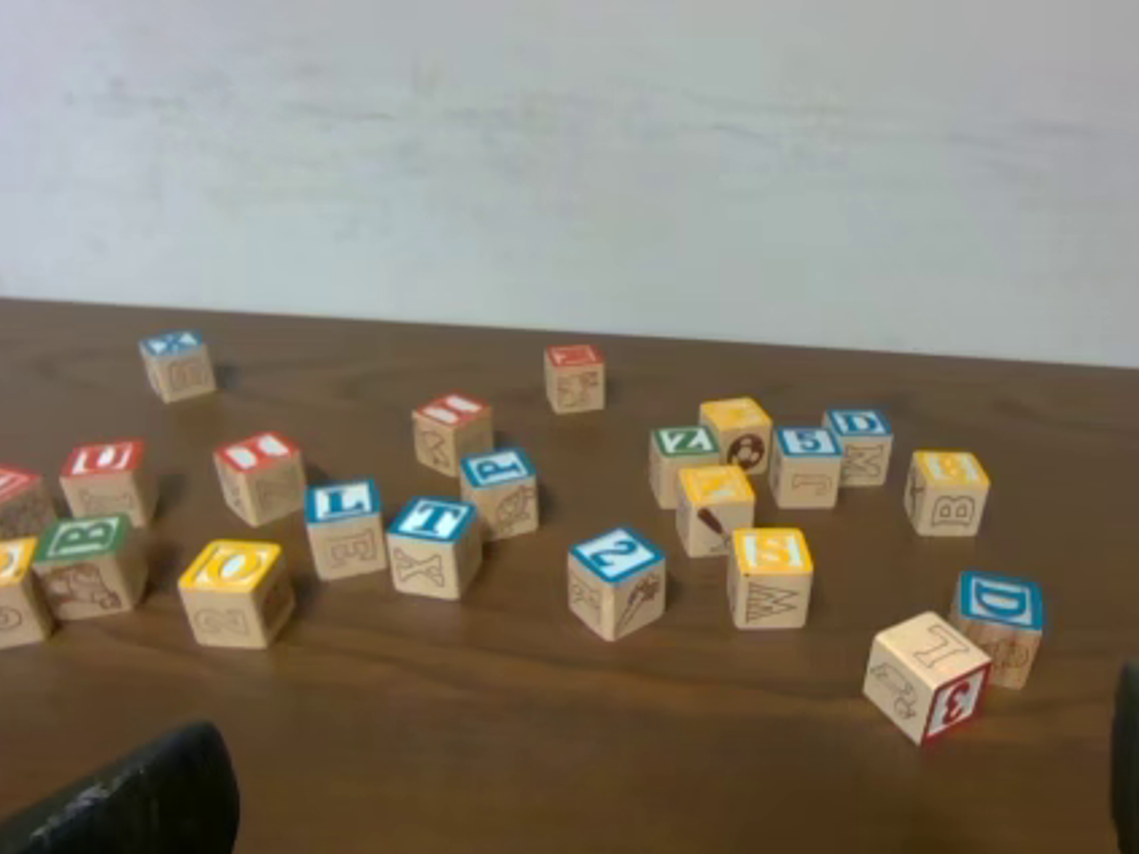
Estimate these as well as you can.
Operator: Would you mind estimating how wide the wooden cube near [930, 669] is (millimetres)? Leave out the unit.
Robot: 45
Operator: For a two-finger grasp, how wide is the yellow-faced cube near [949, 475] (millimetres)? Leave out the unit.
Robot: 37
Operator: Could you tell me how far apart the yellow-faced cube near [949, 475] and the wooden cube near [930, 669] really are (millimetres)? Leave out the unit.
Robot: 131
